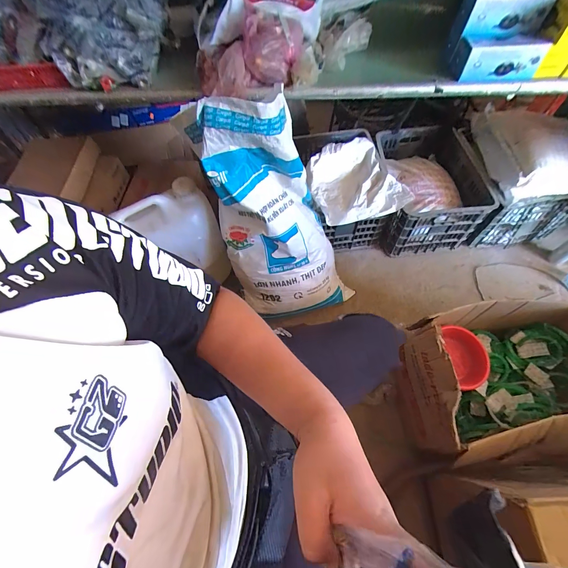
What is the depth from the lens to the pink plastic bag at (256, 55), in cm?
75.3
